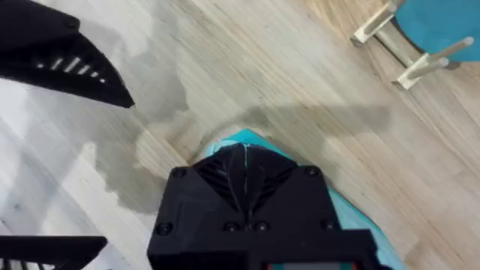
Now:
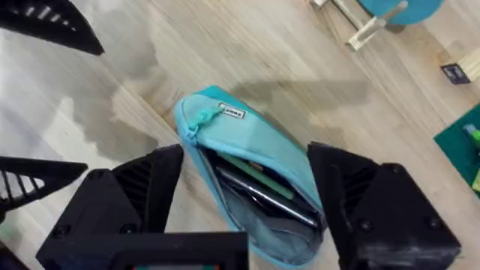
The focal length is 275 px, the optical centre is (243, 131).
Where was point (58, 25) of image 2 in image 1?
[85, 78]
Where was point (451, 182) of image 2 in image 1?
out of view
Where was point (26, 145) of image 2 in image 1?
[44, 192]
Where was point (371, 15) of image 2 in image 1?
[421, 51]
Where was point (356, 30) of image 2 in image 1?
[405, 67]
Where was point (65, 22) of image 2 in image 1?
[94, 74]
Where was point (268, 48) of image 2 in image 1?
[305, 88]
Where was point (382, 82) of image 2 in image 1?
[437, 124]
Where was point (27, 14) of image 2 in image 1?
[52, 68]
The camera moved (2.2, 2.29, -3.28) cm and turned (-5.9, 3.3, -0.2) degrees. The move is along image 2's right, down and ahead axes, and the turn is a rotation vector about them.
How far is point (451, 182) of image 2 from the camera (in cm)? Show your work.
Same point in image 1: out of view, so can't triangulate
Depth by eye ≈ 35.3 cm
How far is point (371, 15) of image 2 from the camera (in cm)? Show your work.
Same point in image 1: (421, 51)
Lens distortion: small
With the camera's turn undone = (421, 51) rotated by (5.9, -3.3, 0.2) degrees = (405, 23)
Parallax in x = 405 − 371 = 34 px
Pixels from centre = 405 − 243 = 162 px
Depth = (focal length × move right − pixels from centre × move ahead) ÷ parallax = (275 × 2.2 − 162 × (-3.28)) ÷ 34 = (605 − (-531.36)) ÷ 34 = 1136.36 ÷ 34 = 33.4 cm
